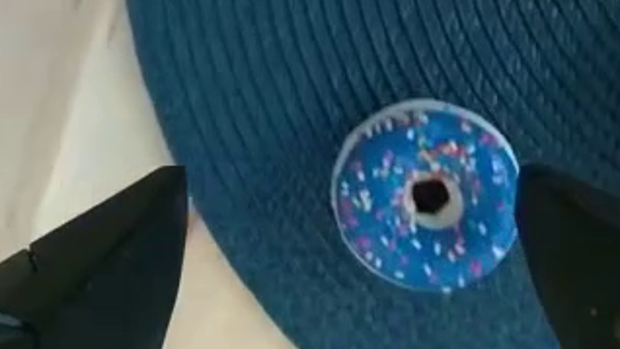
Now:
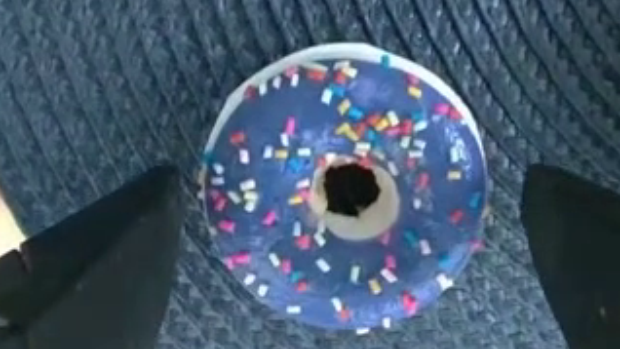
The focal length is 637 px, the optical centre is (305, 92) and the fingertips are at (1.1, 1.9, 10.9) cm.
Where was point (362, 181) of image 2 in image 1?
[436, 189]
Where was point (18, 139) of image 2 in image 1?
[210, 181]
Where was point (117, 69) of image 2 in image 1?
[271, 128]
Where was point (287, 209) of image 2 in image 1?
[390, 209]
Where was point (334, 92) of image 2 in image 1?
[415, 132]
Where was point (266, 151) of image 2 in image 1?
[374, 172]
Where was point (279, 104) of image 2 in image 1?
[380, 141]
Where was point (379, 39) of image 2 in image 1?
[441, 95]
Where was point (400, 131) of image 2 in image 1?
[459, 153]
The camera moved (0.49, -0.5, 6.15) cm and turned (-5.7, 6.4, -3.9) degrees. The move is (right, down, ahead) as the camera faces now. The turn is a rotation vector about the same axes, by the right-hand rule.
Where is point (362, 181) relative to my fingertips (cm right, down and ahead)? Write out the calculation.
In image 1: (436, 189)
Lens distortion: small
Without the rotation = (436, 189) rotated by (5.7, -6.4, 3.9) degrees = (358, 130)
Shift in y = 130 - 181 = -51 px
Pixels from centre = 130 - 92 = 38 px
Depth = (focal length * move down - pixels from centre * move ahead) / shift = (637 * (-0.5) - 38 * 6.15) / (-51) = (-318.5 - 233.7) / (-51) = -552.2 / (-51) = 10.8 cm
Right of the camera = (x - centre x) * depth / focal length = (362 - 305) * 10.8 / 637 = 1.0 cm
Down from the camera = (y - centre y) * depth / focal length = (181 - 92) * 10.8 / 637 = 1.5 cm
Offset = (right, down, depth) - fingertips = (1.0, 1.5, 10.8) - (1.1, 1.9, 10.9) = (-0.1, -0.4, -0.1) cm
Is that point where the fingertips would close? yes
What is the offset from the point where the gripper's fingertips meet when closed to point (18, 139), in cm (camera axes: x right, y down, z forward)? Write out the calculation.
In image 1: (210, 181)
Lens distortion: small
Without the rotation = (210, 181) rotated by (5.7, -6.4, 3.9) degrees = (133, 109)
Shift in x = 133 - 18 = 115 px
Pixels from centre = 133 - 305 = -172 px
Depth = (focal length * move right - pixels from centre * move ahead) / shift = (637 * 0.49 - (-172) * 6.15) / 115 = (312.13 - (-1057.8)) / 115 = 1369.93 / 115 = 11.9 cm
Right of the camera = (x - centre x) * depth / focal length = (18 - 305) * 11.9 / 637 = -5.4 cm
Down from the camera = (y - centre y) * depth / focal length = (139 - 92) * 11.9 / 637 = 0.9 cm
Offset = (right, down, depth) - fingertips = (-5.4, 0.9, 11.9) - (1.1, 1.9, 10.9) = (-6.5, -1.0, 1.0) cm
Is that point where the fingertips would close? no
